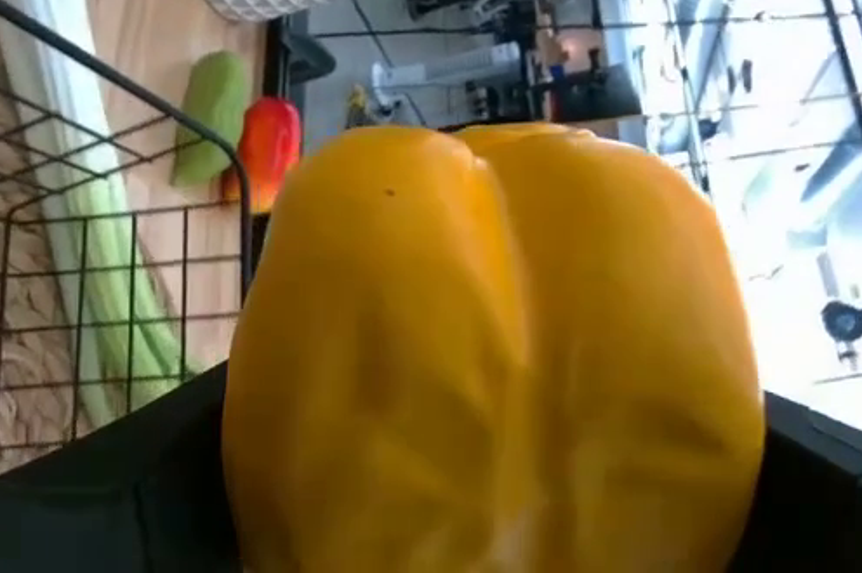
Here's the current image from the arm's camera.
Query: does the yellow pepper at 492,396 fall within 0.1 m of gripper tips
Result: Yes
